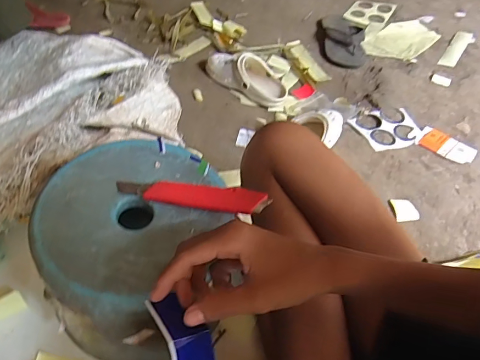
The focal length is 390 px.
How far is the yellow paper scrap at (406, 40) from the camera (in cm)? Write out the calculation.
Edge pixels: (366, 54), (423, 23)
Real size: about 19.5 cm
Size in pixels = sqrt((423 - 366)^2 + (54 - 23)^2) = 65 px
Depth = focal length * real size / size in pixels = 390 * 19.5 / 65 = 117.0 cm
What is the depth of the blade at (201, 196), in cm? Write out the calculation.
Edge pixels: (117, 190), (268, 202)
Real size: about 17.4 cm
Size in pixels = sqrt((268 - 117)^2 + (202 - 190)^2) = 151 px
Depth = focal length * real size / size in pixels = 390 * 17.4 / 151 = 44.9 cm
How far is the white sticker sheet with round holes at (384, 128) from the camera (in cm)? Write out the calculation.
Edge pixels: (354, 130), (422, 130)
Real size: about 16.3 cm
Size in pixels = 422 - 354 = 68 px
Depth = focal length * real size / size in pixels = 390 * 16.3 / 68 = 93.5 cm
